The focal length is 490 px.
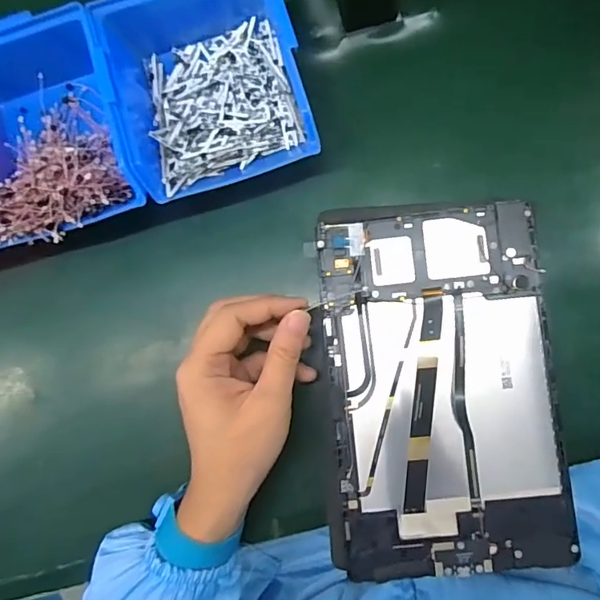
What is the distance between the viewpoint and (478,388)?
0.323m

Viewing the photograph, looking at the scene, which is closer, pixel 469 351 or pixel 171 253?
pixel 469 351

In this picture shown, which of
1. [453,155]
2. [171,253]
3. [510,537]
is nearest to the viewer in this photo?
[510,537]

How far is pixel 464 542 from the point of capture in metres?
0.306

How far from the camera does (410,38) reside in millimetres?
369

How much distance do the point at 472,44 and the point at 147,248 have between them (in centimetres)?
29.7

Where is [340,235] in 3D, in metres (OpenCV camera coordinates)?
(0.031, -0.045, 0.342)

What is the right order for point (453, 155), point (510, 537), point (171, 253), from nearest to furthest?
point (510, 537) < point (453, 155) < point (171, 253)

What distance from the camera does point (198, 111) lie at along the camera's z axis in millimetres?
382

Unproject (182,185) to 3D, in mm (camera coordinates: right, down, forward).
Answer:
(-80, -81, 363)

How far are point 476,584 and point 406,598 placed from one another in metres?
0.051

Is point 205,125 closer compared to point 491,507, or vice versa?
point 491,507

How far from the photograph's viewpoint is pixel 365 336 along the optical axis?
0.333m

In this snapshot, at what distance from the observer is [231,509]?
1.019ft

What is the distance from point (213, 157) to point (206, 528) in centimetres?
25.0

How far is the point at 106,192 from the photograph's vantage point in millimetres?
375

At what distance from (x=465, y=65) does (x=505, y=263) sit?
0.160m

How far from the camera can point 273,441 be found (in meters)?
0.311

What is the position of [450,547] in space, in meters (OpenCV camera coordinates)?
(0.100, 0.161, 0.308)

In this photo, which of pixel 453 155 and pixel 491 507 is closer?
pixel 491 507

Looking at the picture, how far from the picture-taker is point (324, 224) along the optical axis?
345 millimetres

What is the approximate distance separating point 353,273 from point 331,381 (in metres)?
0.076

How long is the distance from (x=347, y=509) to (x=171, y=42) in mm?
366
